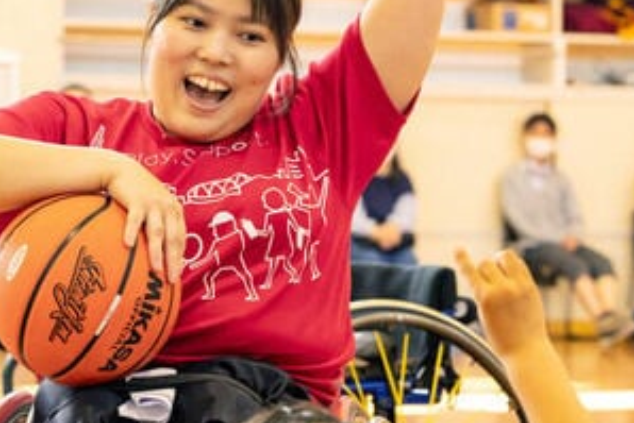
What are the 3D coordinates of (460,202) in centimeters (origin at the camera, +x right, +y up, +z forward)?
(79, 5, 1128)

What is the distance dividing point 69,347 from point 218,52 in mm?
399

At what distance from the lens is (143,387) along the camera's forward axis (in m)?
2.24

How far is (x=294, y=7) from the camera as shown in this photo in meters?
2.46

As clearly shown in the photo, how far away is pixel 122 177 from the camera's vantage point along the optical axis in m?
2.27

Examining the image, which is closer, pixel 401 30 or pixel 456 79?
pixel 401 30

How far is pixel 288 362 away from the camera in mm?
2358

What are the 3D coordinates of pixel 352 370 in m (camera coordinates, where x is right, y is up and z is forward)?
(0.06, -0.30, 3.80)

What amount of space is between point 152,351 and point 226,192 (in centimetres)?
24

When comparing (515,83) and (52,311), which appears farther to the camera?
(515,83)

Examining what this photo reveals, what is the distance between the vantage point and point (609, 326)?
10903mm

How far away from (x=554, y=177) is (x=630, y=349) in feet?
3.55

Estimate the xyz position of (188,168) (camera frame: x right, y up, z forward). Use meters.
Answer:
(-0.15, 0.05, 2.42)

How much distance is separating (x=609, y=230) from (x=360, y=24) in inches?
362

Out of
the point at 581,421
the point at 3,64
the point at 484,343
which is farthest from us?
the point at 3,64

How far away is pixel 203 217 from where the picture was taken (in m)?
2.36

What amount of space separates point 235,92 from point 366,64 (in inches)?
7.6

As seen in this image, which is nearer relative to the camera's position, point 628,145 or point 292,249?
point 292,249

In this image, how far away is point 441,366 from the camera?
13.7 feet

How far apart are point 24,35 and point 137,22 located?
630 mm

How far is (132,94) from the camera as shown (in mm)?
10644

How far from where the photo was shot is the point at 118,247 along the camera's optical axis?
2.23 metres

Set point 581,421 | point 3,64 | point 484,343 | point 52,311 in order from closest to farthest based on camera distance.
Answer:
point 581,421, point 52,311, point 484,343, point 3,64
